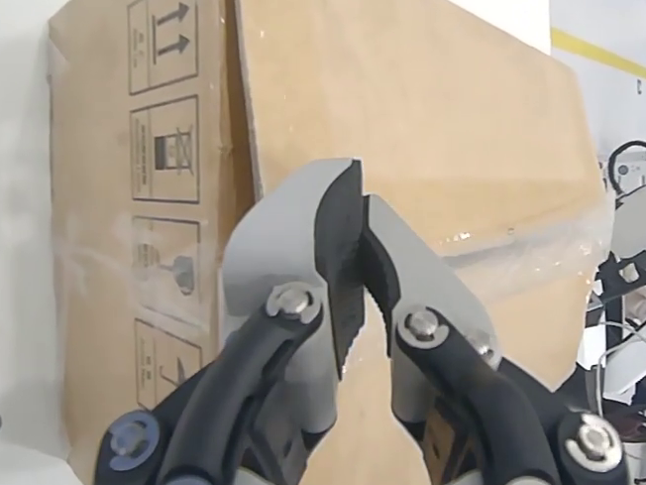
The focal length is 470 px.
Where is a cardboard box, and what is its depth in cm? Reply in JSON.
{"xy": [244, 47], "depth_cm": 13.5}
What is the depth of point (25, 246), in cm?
23.3
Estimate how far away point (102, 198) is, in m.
0.192
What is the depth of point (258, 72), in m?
0.138
